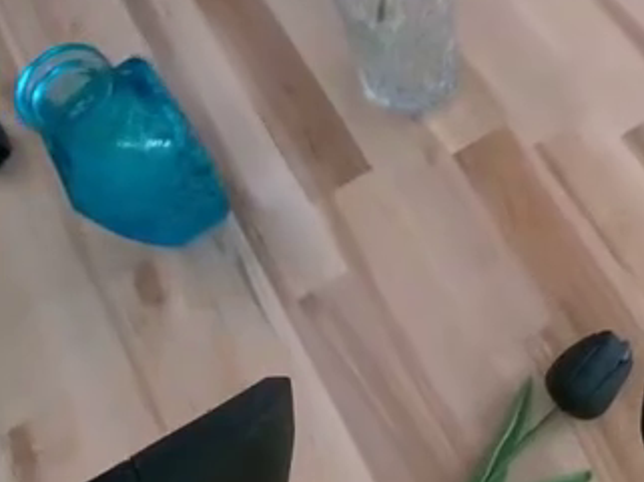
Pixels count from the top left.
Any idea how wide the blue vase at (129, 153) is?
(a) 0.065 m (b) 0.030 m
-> a
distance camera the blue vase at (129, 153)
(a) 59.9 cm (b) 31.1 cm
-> b
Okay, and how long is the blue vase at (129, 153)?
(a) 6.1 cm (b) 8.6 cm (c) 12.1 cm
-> c
